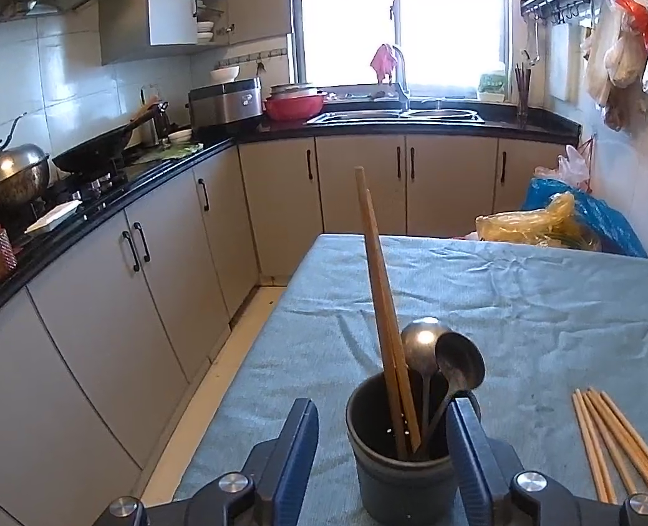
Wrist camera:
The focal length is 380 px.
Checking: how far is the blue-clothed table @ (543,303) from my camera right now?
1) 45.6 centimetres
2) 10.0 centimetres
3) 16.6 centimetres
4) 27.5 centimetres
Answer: 1) 45.6 centimetres
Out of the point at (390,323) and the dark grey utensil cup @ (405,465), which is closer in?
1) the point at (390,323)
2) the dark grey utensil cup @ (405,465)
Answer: 2) the dark grey utensil cup @ (405,465)
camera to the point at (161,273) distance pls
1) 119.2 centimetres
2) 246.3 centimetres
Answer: 1) 119.2 centimetres
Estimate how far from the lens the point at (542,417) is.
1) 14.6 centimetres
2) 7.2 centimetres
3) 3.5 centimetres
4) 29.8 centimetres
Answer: 4) 29.8 centimetres
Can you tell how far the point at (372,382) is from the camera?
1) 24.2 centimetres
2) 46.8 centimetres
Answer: 1) 24.2 centimetres
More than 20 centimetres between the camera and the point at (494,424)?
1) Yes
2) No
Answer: 1) Yes
